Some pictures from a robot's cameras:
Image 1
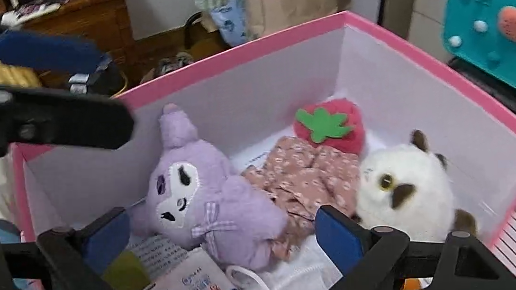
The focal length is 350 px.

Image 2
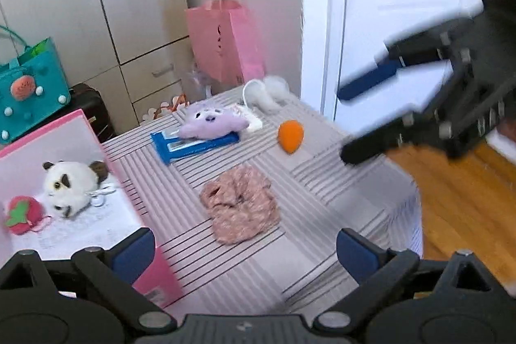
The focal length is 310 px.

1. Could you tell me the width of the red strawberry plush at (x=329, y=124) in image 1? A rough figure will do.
About 6 cm across.
